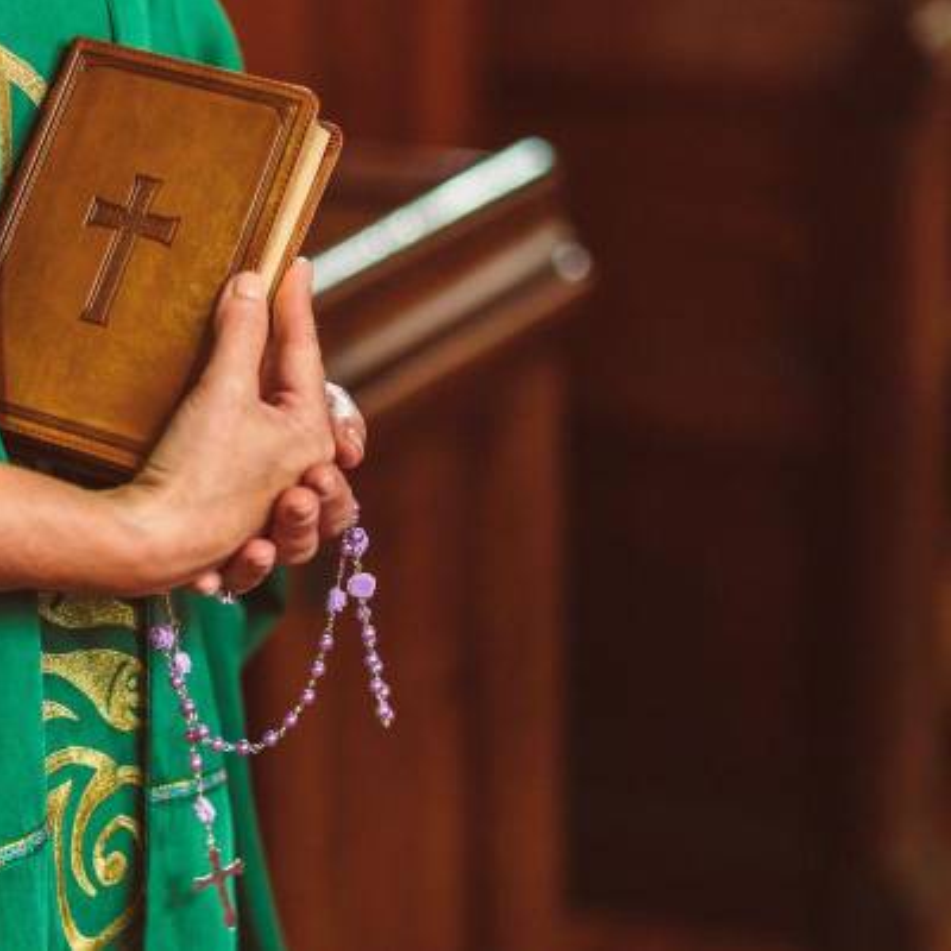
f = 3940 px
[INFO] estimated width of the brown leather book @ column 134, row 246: 0.11 metres.
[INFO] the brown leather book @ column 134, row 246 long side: 0.17 metres.
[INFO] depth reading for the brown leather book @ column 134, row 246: 1.57 metres.
